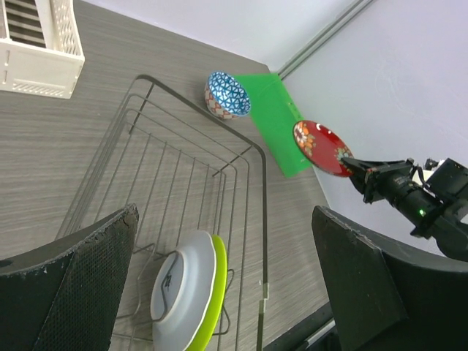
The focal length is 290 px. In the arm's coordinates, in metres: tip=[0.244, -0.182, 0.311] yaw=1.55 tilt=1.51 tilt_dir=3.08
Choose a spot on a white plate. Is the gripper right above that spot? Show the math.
White plate: pixel (189, 288)
Spot straight below the gripper: (79, 306)
Gap right in the image: about 0.079 m
Gap up in the image: about 0.009 m
Image right, in the arm's axes = (cos(yaw), sin(yaw)) = (cos(1.55), sin(1.55)) = (0.021, 1.000)
Image up, in the arm's axes = (-sin(yaw), cos(yaw)) = (-1.000, 0.021)
Move = gap right * image right + gap up * image up = 0.079 * (0.021, 1.000) + 0.009 * (-1.000, 0.021) = (-0.007, 0.079) m
New position = tip + move = (0.244, -0.182) + (-0.007, 0.079) = (0.237, -0.103) m
Distance to move = sqrt((-0.007)^2 + 0.079^2) = 0.079 m
Lined up (within 0.02 m)? 0.079 >= 0.02, so no
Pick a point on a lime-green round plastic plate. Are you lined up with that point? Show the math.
Lime-green round plastic plate: pixel (220, 248)
Spot straight below the gripper: (79, 306)
Gap right in the image: about 0.104 m
Gap up in the image: about 0.052 m
Image right, in the arm's axes = (cos(yaw), sin(yaw)) = (cos(1.55), sin(1.55)) = (0.021, 1.000)
Image up, in the arm's axes = (-sin(yaw), cos(yaw)) = (-1.000, 0.021)
Move = gap right * image right + gap up * image up = 0.104 * (0.021, 1.000) + 0.052 * (-1.000, 0.021) = (-0.050, 0.105) m
New position = tip + move = (0.244, -0.182) + (-0.050, 0.105) = (0.194, -0.077) m
Distance to move = sqrt((-0.050)^2 + 0.105^2) = 0.116 m
Lined up (within 0.02 m)? 0.116 >= 0.02, so no
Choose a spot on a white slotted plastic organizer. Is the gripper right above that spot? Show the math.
White slotted plastic organizer: pixel (41, 51)
Spot straight below the gripper: (79, 306)
Gap right in the image: about -0.146 m
Gap up in the image: about 0.260 m
Image right, in the arm's axes = (cos(yaw), sin(yaw)) = (cos(1.55), sin(1.55)) = (0.021, 1.000)
Image up, in the arm's axes = (-sin(yaw), cos(yaw)) = (-1.000, 0.021)
Move = gap right * image right + gap up * image up = -0.146 * (0.021, 1.000) + 0.260 * (-1.000, 0.021) = (-0.263, -0.141) m
New position = tip + move = (0.244, -0.182) + (-0.263, -0.141) = (-0.019, -0.323) m
Distance to move = sqrt((-0.263)^2 + (-0.141)^2) = 0.298 m
Lined up (within 0.02 m)? 0.298 >= 0.02, so no
